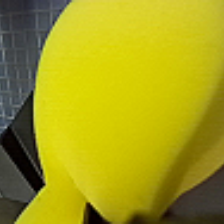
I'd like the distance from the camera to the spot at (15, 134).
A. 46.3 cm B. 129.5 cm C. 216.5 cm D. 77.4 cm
A
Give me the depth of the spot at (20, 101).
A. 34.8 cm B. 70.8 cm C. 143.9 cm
B
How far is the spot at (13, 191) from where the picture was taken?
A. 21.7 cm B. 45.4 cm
B
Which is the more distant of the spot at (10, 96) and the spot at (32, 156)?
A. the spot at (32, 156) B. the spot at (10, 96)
B
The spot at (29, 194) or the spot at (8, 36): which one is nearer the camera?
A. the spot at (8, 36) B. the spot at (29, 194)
B
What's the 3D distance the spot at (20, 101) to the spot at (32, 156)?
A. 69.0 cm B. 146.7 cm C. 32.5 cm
C
